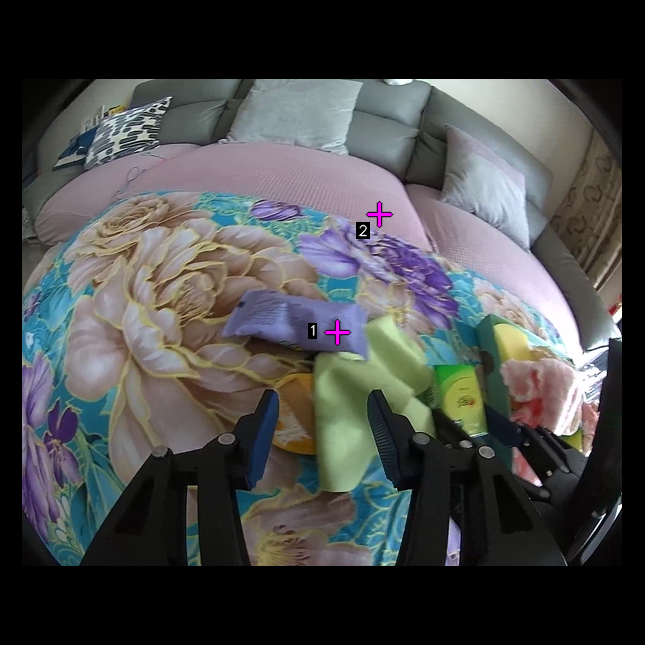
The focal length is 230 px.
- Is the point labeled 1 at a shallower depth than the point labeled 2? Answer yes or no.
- yes
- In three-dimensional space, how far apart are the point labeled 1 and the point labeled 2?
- 307 mm
